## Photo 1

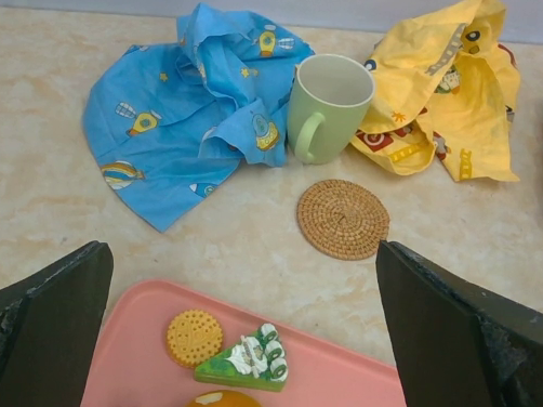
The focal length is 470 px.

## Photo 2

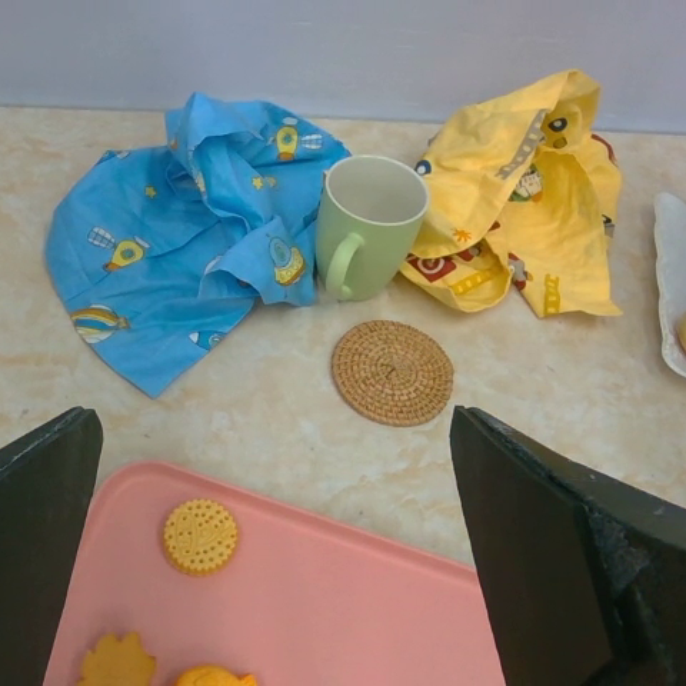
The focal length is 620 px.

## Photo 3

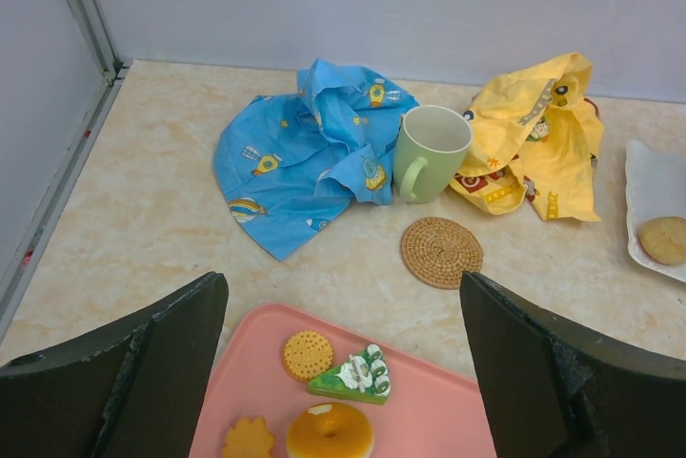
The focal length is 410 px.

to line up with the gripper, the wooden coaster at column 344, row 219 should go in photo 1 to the left.
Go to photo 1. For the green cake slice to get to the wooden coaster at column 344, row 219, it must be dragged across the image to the right.
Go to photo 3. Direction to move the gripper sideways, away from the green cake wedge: left.
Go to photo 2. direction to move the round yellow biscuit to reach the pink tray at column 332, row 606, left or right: right
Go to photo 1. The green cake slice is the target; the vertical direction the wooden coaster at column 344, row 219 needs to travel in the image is down.
